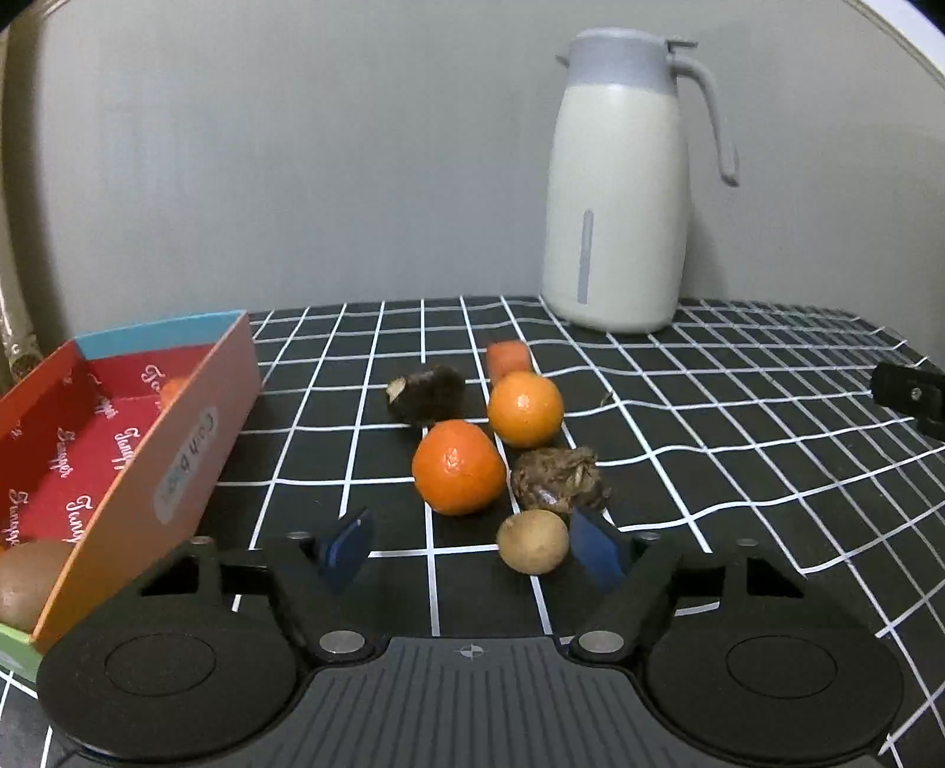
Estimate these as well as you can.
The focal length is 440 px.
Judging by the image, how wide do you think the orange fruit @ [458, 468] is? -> 3.6 centimeters.
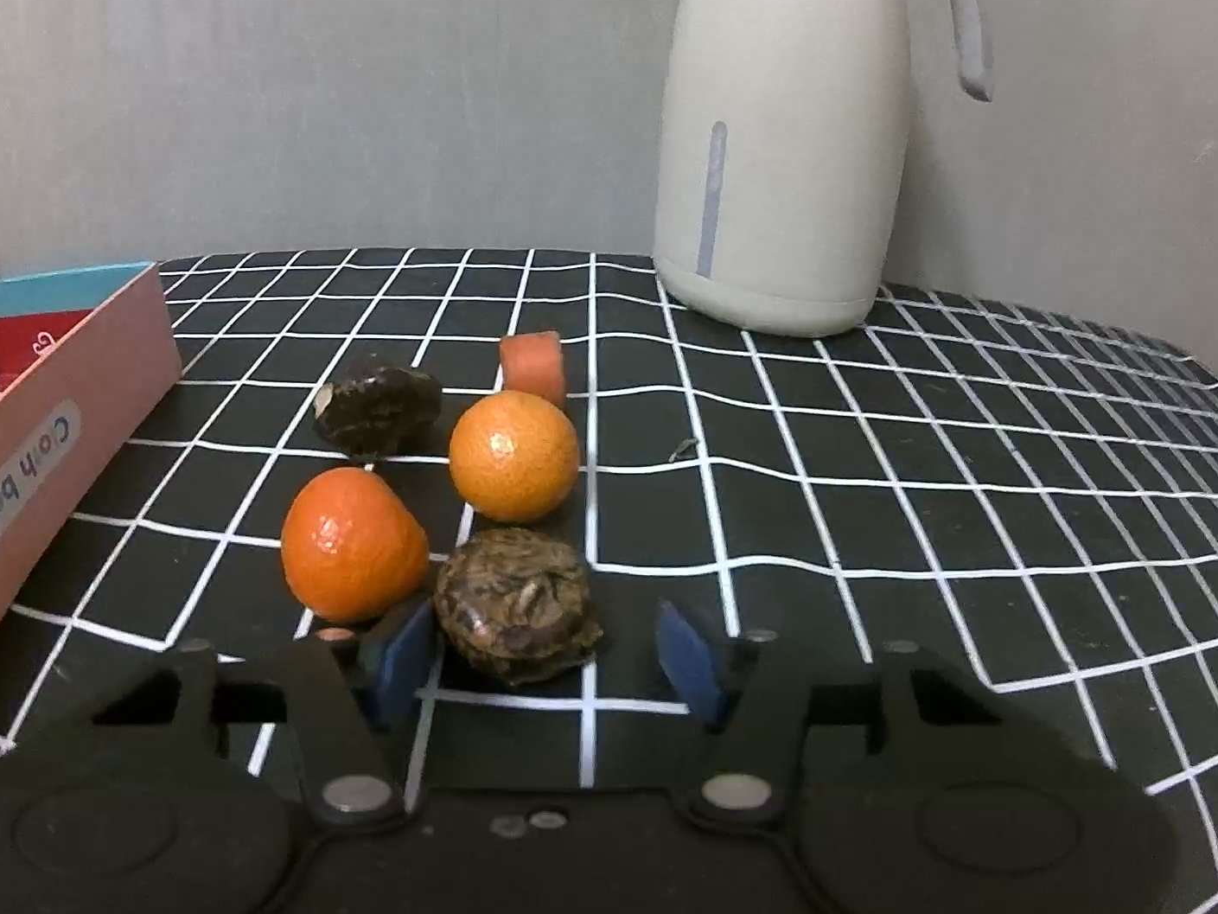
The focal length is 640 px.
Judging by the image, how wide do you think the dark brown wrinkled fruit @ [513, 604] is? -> 3.5 centimeters.
